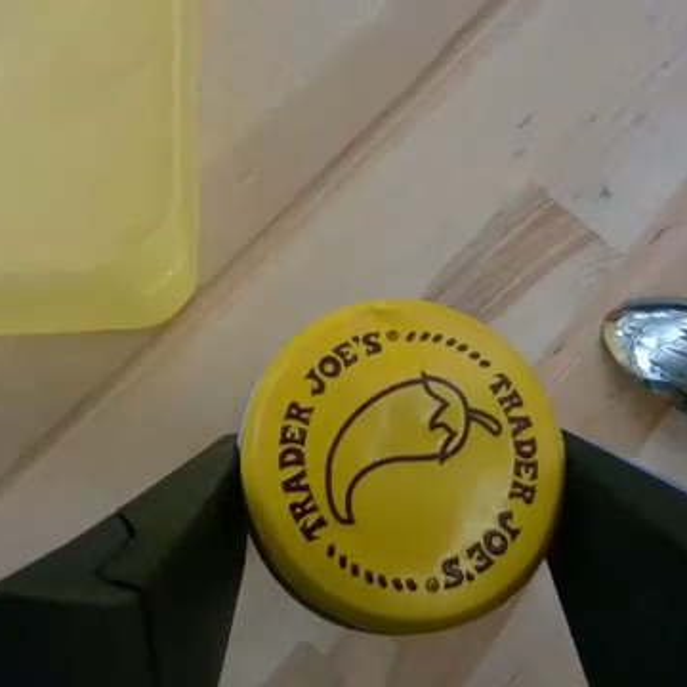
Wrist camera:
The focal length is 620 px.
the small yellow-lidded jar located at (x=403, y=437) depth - 9 cm
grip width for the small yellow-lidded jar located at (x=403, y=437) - 5 cm
